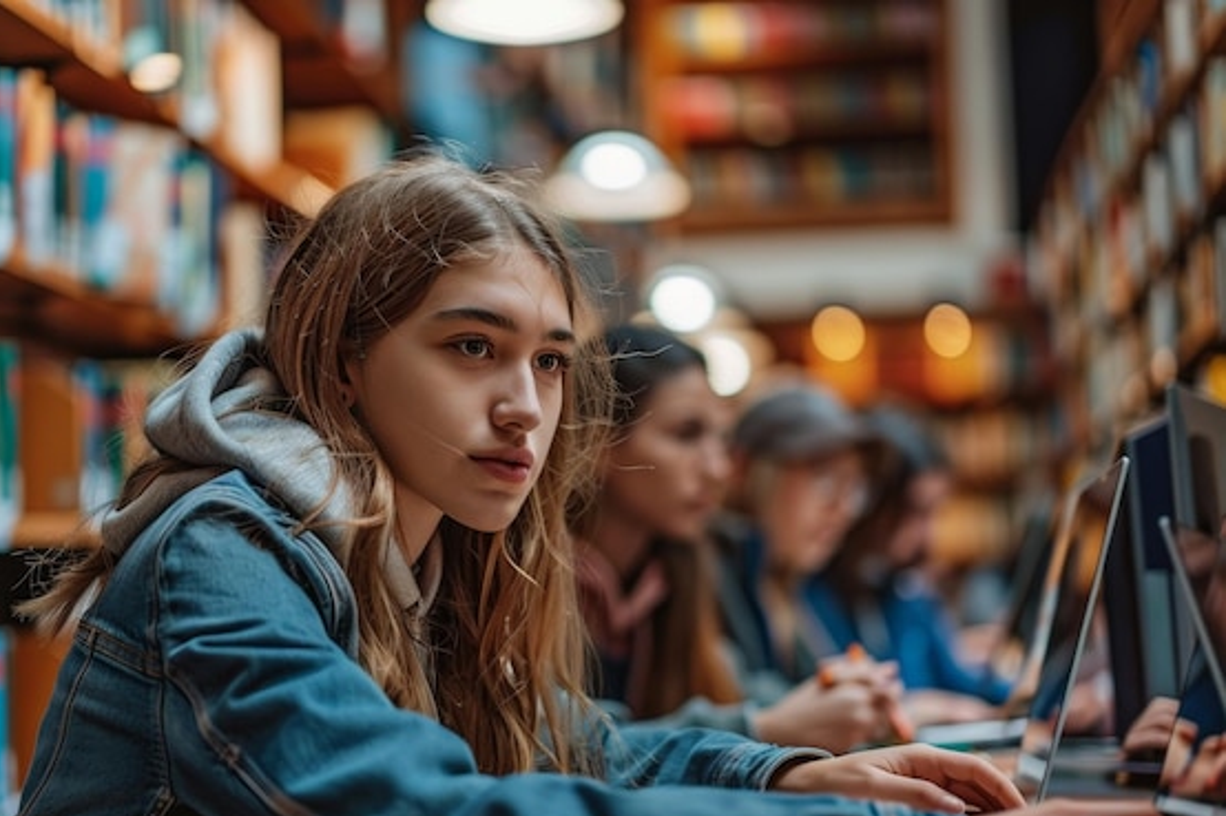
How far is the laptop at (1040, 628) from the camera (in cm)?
203.5
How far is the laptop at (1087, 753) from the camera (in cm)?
183.2
